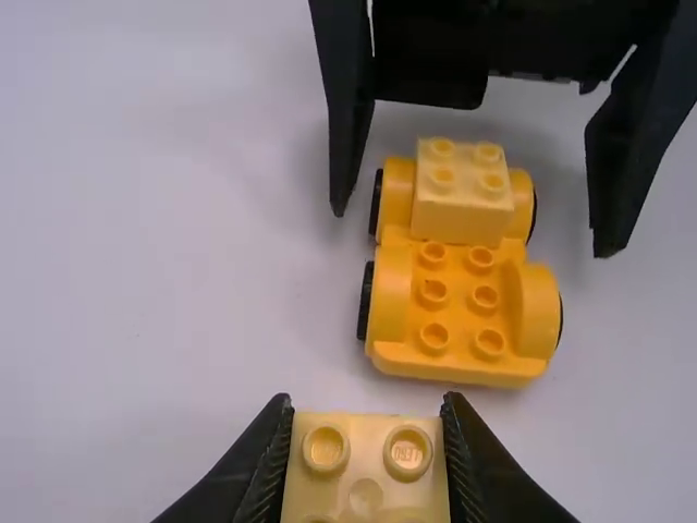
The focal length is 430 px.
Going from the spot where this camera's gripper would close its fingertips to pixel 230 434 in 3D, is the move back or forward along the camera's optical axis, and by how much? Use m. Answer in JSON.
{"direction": "forward", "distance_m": 0.030}

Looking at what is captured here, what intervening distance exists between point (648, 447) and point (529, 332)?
5.5 cm

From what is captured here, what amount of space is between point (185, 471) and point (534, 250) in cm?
15.1

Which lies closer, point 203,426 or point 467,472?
point 467,472

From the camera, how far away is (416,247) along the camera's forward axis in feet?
0.481

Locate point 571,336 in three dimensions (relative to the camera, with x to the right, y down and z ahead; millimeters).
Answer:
(77, 26, 153)

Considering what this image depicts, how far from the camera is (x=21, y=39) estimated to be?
0.269 m

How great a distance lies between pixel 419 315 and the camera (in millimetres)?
130

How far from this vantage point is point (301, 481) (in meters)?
0.081

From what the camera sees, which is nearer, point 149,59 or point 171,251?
point 171,251

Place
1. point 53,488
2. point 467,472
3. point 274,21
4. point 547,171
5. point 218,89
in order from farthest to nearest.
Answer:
point 274,21
point 218,89
point 547,171
point 53,488
point 467,472

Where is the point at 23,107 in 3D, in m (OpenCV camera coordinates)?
(-0.176, -0.083, 0.222)

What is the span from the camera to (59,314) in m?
0.146

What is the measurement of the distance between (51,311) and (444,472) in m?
0.142

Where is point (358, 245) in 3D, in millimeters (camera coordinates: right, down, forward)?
(0, -8, 174)

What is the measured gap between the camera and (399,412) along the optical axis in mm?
132

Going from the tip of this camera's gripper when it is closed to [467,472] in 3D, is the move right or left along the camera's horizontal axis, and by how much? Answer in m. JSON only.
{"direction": "right", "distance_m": 0.017}

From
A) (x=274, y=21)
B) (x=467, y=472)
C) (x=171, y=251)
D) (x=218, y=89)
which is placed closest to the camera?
(x=467, y=472)

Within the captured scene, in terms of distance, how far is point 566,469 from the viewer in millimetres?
124

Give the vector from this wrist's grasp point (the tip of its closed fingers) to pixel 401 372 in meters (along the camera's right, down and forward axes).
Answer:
(0.012, -0.003, 0.031)

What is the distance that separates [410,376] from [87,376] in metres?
0.101

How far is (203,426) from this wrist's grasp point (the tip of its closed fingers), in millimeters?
58

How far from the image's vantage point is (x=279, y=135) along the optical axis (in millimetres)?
218

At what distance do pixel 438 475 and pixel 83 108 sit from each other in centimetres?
25.0

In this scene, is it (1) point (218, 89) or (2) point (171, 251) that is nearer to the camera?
(2) point (171, 251)

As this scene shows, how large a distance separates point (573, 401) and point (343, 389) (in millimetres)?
75

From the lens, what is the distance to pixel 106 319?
0.480 ft
